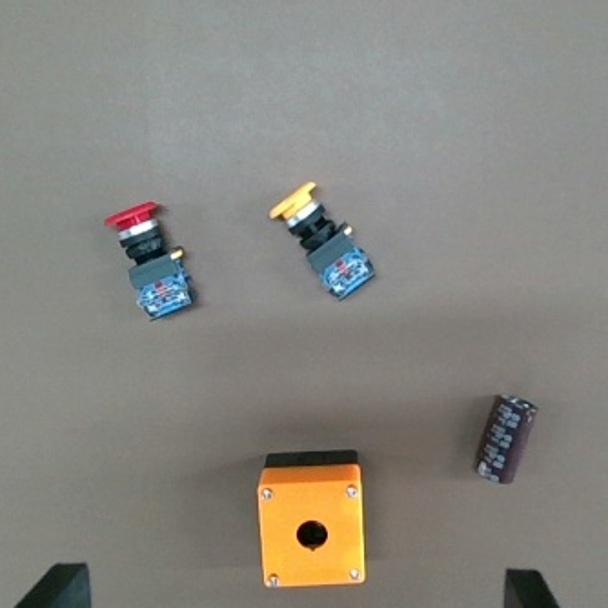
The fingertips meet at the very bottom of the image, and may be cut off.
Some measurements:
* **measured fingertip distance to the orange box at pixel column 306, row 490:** 0.33 meters
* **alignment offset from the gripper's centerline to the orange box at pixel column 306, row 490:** left 0.02 meters, down 0.09 meters
